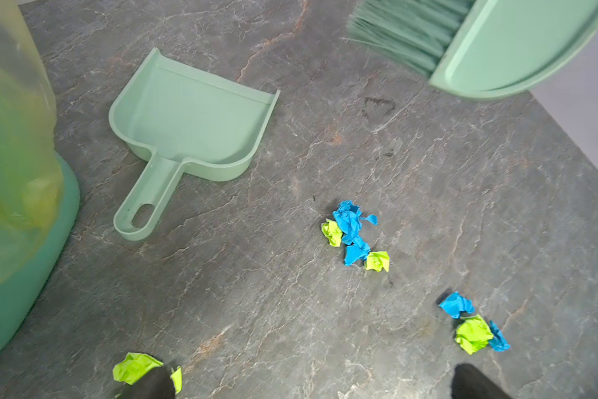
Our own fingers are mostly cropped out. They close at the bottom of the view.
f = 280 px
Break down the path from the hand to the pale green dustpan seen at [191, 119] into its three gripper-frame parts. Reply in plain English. To get to the pale green dustpan: 12.0 centimeters left, 4.5 centimeters up and 26.1 centimeters forward.
